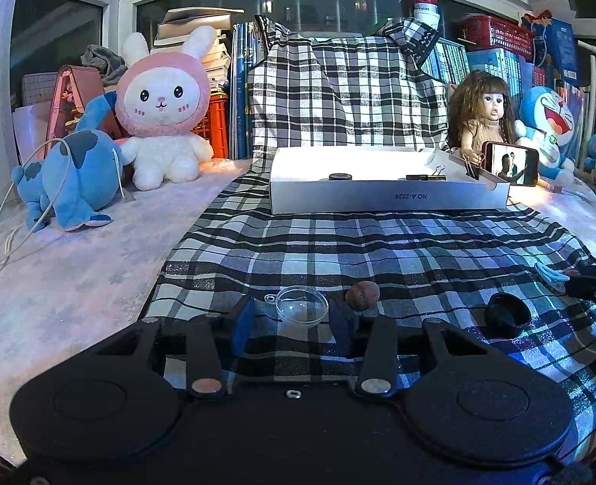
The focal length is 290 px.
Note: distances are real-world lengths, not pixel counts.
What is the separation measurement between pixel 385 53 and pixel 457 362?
604 mm

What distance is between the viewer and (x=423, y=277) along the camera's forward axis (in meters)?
0.201

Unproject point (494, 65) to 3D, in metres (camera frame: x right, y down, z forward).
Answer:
(0.511, -0.446, 0.505)

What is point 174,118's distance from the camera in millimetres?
407

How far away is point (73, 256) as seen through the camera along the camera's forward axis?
23.1 cm

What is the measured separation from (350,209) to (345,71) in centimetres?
35.7

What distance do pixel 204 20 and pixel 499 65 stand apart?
0.720m

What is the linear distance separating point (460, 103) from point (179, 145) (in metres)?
0.558

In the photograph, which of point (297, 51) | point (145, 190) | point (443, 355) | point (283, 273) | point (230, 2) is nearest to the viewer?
point (443, 355)

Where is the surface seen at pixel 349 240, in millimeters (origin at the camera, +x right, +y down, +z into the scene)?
(46, -1, 255)

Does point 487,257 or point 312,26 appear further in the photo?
point 312,26

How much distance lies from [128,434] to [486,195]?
38.1 cm

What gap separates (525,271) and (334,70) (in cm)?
48.7

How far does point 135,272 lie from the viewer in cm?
21.2

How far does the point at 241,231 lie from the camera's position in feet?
0.884

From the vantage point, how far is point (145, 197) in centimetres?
38.0

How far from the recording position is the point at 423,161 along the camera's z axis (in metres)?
0.498

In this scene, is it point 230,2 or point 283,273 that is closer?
point 283,273

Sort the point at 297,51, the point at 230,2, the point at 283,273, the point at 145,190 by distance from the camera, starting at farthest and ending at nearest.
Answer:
the point at 230,2
the point at 297,51
the point at 145,190
the point at 283,273

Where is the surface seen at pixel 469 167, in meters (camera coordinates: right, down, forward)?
(0.268, -0.113, 0.381)

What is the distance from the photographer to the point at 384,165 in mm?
484

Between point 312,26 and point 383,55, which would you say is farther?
point 312,26

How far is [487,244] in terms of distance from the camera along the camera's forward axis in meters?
0.240
